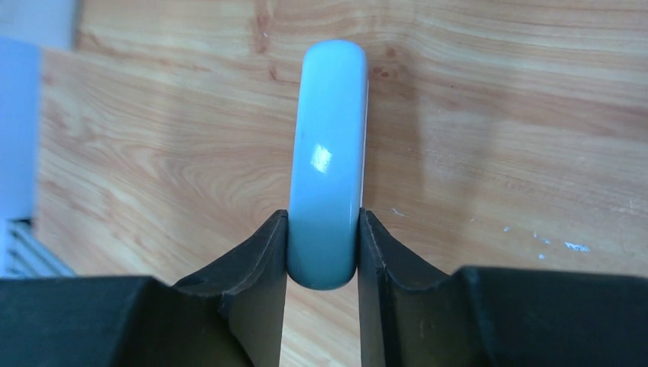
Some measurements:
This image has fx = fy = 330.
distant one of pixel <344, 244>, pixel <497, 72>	pixel <497, 72>
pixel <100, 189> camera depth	33 centimeters
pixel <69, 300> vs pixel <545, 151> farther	pixel <545, 151>
